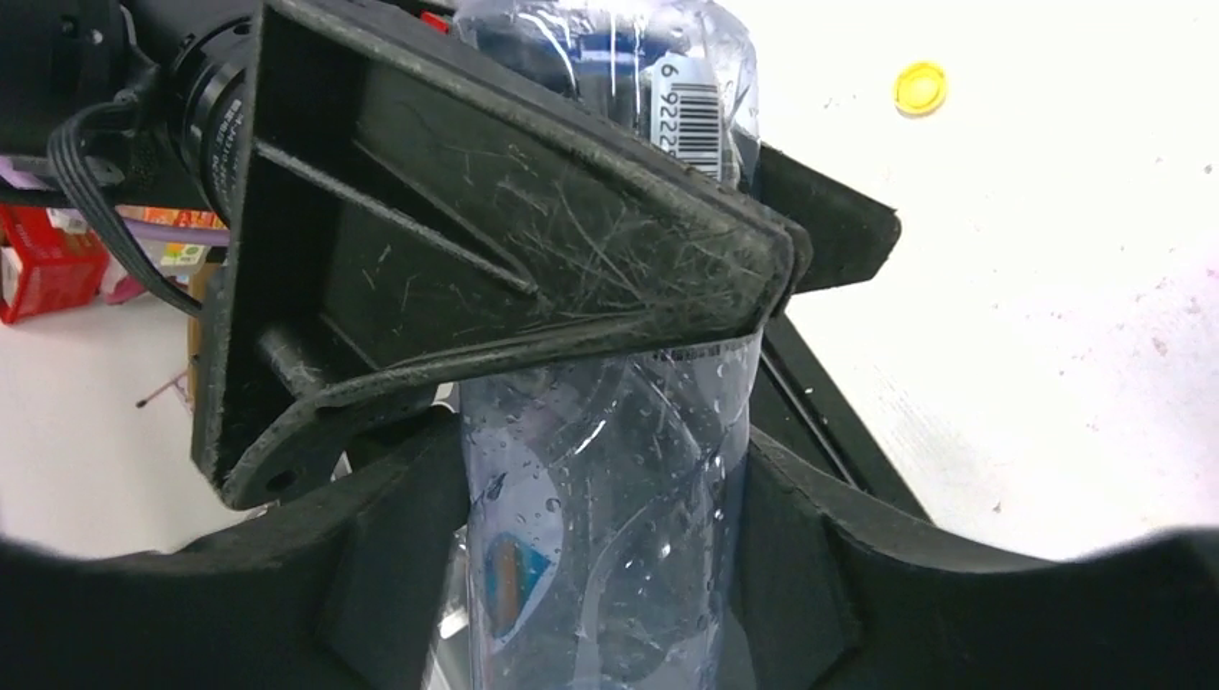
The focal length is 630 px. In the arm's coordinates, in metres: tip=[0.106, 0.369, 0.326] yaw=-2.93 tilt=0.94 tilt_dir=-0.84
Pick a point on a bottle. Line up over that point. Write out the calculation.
Bottle: at (603, 439)
Going straight down, the gripper lands at: (592, 420)
Gap right in the picture ≈ 0.025 m
Gap up in the picture ≈ 0.006 m (measured parallel to the ground, though from here the point appears below the landing spot)
Picture right, in the arm's axes = (cos(yaw), sin(yaw)) = (cos(-2.93), sin(-2.93)) = (-0.978, -0.210)
Picture up, in the arm's axes = (-sin(yaw), cos(yaw)) = (0.210, -0.978)
Move = gap right × picture right + gap up × picture up = 0.025 × (-0.978, -0.210) + 0.006 × (0.210, -0.978) = (-0.023, -0.011) m
Target = tip + move = (0.106, 0.369) + (-0.023, -0.011) = (0.083, 0.358) m
Length of the move = √((-0.023)² + (-0.011)²) = 0.025 m
Lined up before the move (within 0.02 m)? 0.025 ≥ 0.02, so no
